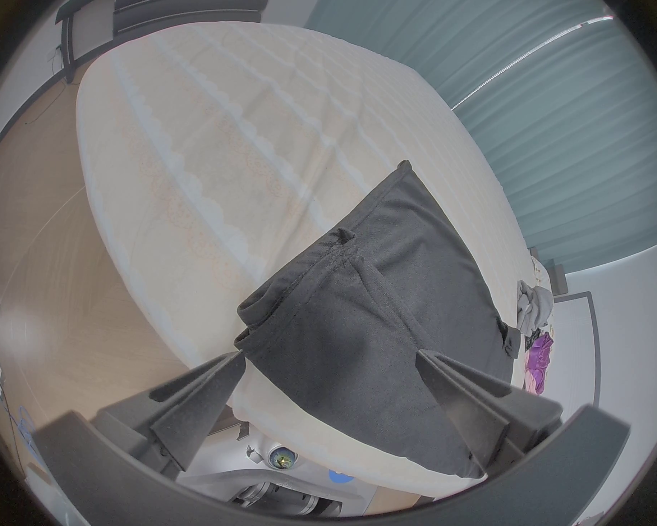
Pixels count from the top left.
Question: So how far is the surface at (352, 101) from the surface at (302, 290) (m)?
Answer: Approximately 0.310 m

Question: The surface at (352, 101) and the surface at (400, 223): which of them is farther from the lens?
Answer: The surface at (352, 101)

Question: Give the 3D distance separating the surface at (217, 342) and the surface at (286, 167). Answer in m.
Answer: Approximately 0.156 m

